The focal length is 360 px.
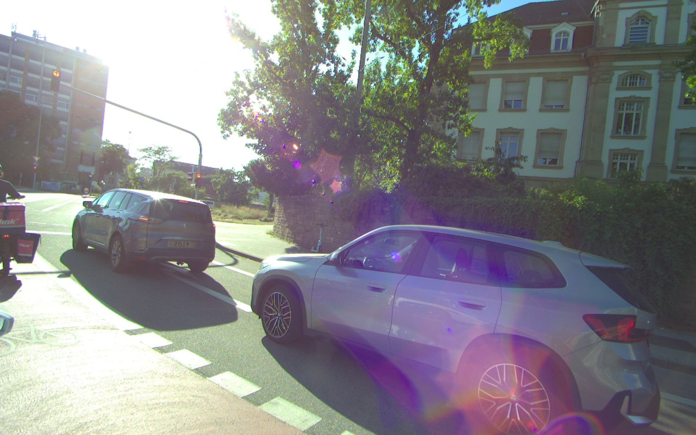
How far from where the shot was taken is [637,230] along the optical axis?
7.87 m

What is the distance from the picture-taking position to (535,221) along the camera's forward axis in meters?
9.26

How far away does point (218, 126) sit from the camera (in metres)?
15.1

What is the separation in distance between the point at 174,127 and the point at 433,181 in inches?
565

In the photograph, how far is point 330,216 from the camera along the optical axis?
49.5 feet

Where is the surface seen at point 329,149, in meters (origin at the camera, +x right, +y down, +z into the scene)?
(-0.87, -3.28, 15.74)

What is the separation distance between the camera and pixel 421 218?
1147cm

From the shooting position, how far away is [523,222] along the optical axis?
930cm

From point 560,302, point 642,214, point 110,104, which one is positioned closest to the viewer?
point 560,302

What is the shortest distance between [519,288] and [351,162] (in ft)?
40.7

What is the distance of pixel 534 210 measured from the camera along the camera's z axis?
30.1ft

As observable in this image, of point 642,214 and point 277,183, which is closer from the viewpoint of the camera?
point 642,214

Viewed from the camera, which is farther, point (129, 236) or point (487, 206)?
point (487, 206)

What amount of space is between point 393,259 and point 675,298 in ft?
21.7

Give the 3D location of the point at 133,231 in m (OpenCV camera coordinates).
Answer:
(-4.14, 0.09, 6.85)

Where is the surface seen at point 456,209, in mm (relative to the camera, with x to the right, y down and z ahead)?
(3191, -499, 10632)

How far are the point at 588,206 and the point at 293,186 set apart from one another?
1472 centimetres

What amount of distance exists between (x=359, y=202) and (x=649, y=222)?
830cm

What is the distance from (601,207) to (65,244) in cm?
1386

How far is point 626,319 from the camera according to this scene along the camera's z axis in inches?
103

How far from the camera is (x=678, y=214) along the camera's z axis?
297 inches

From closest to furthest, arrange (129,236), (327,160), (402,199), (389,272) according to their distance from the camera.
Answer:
(389,272) < (129,236) < (402,199) < (327,160)

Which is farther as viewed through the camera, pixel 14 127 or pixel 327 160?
pixel 14 127
